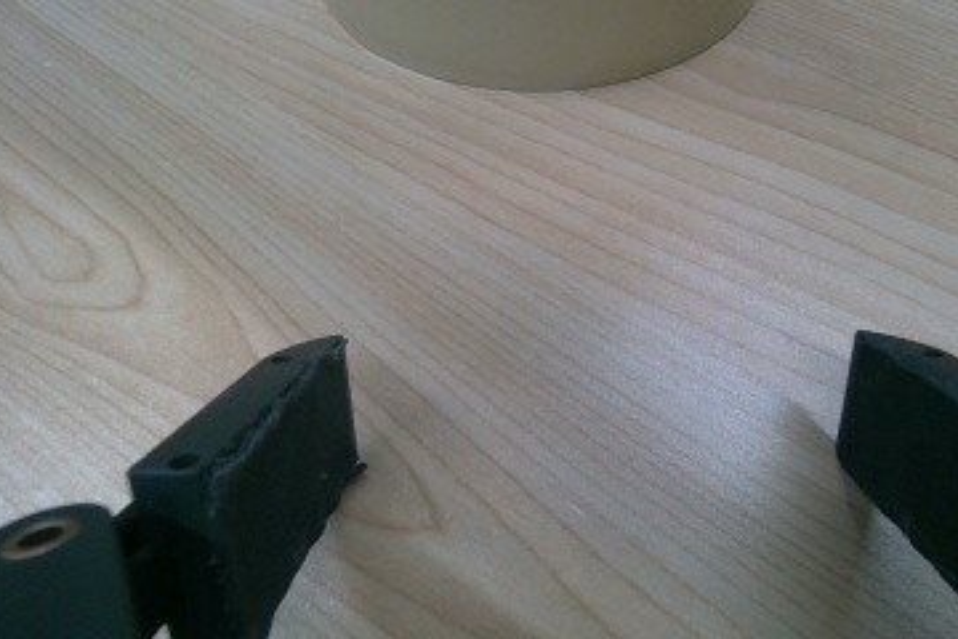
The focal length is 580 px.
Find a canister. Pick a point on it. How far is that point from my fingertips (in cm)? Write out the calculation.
Where the fingertips would meet: pixel (592, 363), depth: about 11.2 cm
Canister: pixel (544, 41), depth: about 13.2 cm
Forward = object depth - fingertip depth = 13.2 - 11.2 = 2.0 cm
Right of the fingertips: about -0.9 cm
Down from the fingertips: about -7.2 cm
Total distance = sqrt(forward^2 + right^2 + down^2) = sqrt(2.0^2 + (-0.9)^2 + (-7.2)^2) = 7.5 cm
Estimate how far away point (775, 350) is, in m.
0.110
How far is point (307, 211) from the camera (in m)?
0.126
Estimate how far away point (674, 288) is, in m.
0.116
